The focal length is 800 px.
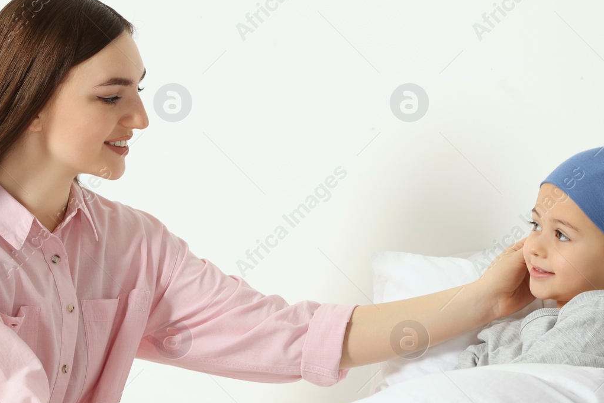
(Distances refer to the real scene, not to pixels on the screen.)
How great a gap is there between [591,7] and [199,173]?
92 cm

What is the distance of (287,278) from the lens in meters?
1.84

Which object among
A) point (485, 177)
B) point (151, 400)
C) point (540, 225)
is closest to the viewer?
point (540, 225)

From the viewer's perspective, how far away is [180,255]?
1.48 metres

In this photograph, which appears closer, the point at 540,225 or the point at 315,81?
the point at 540,225

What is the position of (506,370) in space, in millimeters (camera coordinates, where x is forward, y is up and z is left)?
(1027, -218, -263)

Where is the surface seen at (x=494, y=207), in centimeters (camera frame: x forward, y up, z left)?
(162, -1, -39)

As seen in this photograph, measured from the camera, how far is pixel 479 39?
1.62 m

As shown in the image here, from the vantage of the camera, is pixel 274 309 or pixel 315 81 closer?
pixel 274 309

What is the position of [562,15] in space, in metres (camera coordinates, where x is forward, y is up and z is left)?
(1.55, 0.36, -0.50)

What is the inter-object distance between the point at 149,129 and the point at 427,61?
0.69m

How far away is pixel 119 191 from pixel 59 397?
80cm

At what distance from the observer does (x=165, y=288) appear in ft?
4.81

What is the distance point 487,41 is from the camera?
1609mm

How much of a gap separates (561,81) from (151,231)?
83 centimetres

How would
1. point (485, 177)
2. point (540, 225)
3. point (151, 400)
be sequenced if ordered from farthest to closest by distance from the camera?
point (151, 400)
point (485, 177)
point (540, 225)

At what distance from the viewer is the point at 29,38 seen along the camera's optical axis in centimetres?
121

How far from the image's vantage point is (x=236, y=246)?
188 centimetres

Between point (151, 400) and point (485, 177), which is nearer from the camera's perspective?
point (485, 177)

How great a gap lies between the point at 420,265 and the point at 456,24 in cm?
50

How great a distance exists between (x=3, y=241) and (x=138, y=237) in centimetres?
27

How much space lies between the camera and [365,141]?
173 cm

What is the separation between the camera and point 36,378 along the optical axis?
107cm
